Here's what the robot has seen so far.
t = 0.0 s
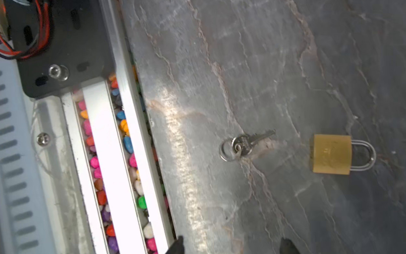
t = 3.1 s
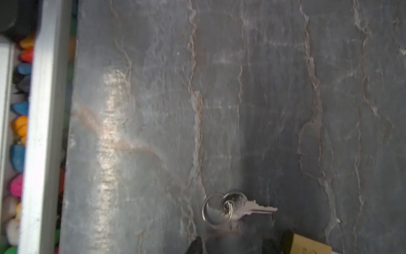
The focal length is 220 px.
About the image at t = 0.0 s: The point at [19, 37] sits 0.19 metres from the camera.
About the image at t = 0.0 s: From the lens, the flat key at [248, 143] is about 0.15 metres away.
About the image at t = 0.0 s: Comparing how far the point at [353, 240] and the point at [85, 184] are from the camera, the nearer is the point at [353, 240].
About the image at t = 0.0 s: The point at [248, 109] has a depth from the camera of 0.16 metres.
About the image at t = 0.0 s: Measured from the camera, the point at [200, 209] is 0.16 metres away.
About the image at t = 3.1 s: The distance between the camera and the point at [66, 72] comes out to 0.12 metres.
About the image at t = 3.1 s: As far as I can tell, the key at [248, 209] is 0.12 metres from the camera.
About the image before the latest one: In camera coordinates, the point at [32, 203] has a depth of 0.19 metres.
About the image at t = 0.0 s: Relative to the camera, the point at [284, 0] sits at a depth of 0.16 metres.
